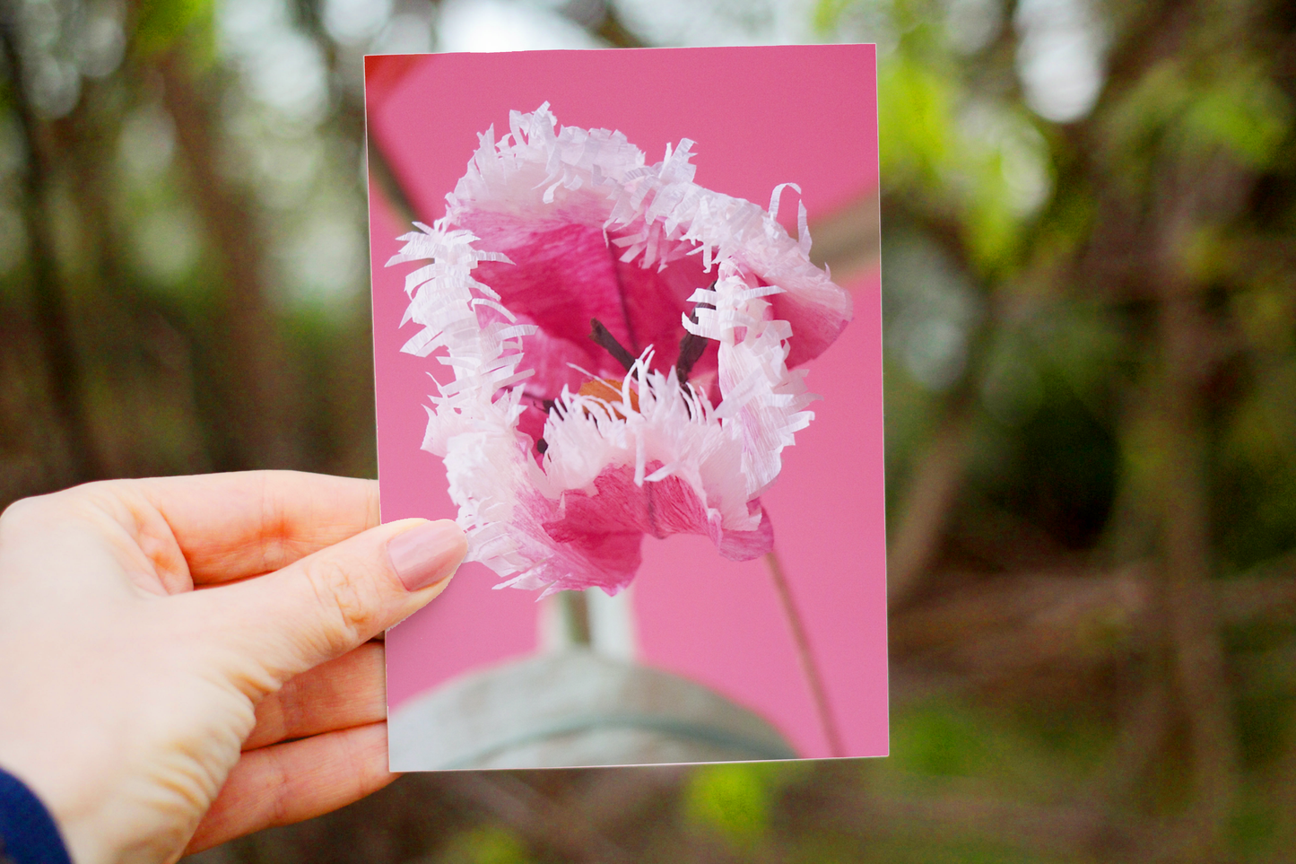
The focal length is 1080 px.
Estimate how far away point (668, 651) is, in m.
0.227
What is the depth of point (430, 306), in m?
0.214
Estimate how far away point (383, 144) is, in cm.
22.2
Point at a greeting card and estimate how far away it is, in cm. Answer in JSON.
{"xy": [635, 404], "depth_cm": 21.0}
